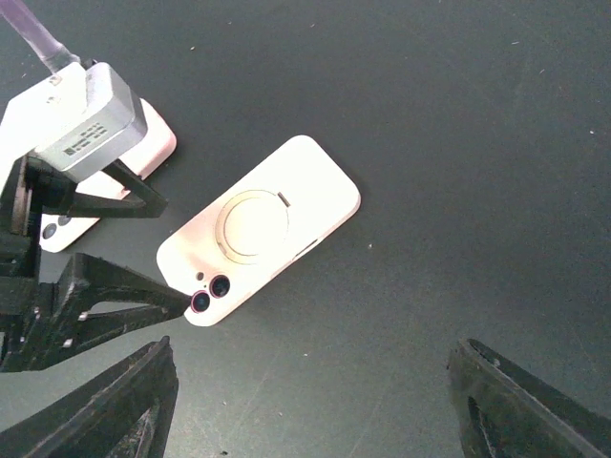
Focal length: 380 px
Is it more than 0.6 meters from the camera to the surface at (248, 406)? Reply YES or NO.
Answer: NO
